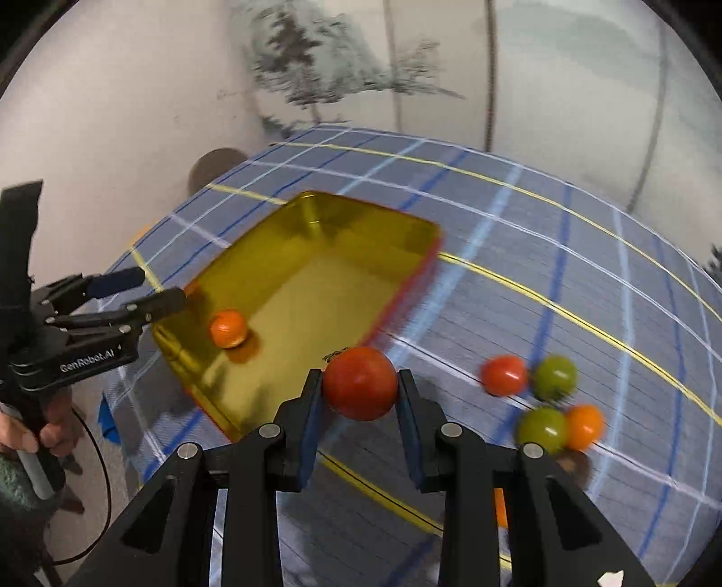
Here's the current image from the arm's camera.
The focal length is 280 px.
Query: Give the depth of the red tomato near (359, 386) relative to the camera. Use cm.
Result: 10.2
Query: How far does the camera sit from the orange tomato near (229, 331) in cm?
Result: 21.8
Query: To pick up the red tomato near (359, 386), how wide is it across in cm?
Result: 3.0
